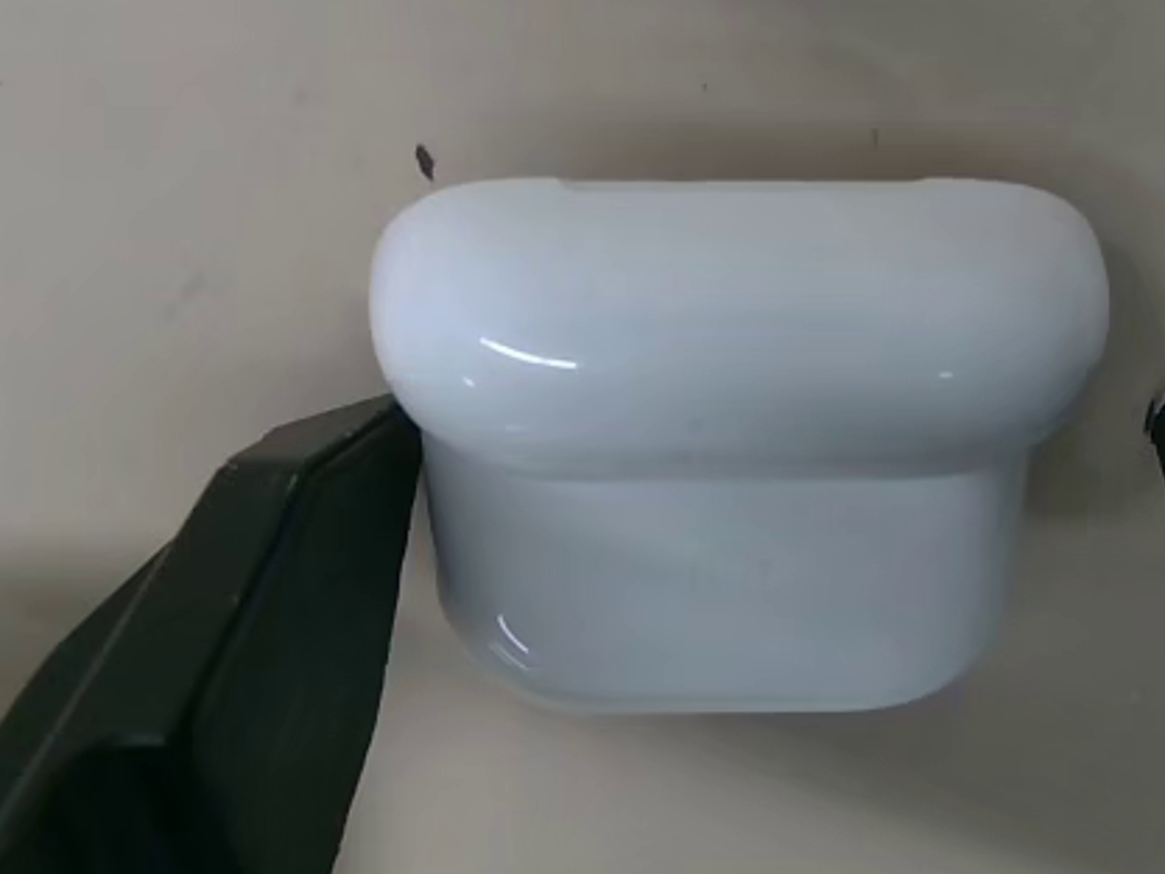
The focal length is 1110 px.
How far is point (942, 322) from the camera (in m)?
0.074
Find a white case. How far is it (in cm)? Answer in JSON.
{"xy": [738, 431], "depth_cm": 7.5}
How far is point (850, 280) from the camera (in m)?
0.074
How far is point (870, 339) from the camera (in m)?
0.073
